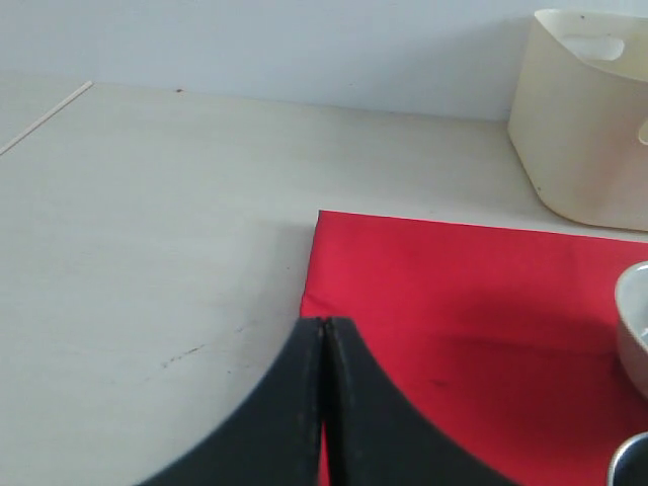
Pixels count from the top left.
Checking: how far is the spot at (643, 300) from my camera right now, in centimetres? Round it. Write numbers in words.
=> thirty-two centimetres
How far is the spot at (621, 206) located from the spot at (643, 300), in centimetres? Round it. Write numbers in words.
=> seventeen centimetres
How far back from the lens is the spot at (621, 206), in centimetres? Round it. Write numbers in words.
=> forty-six centimetres
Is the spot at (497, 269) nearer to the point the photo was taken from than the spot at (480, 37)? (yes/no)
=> yes
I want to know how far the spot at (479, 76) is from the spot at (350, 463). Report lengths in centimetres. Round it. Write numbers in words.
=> sixty-four centimetres
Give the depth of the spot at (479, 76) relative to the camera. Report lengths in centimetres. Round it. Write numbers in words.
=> sixty-four centimetres
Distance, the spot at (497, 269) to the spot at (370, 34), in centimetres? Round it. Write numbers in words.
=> thirty-six centimetres
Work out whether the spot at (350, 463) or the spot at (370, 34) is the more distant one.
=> the spot at (370, 34)
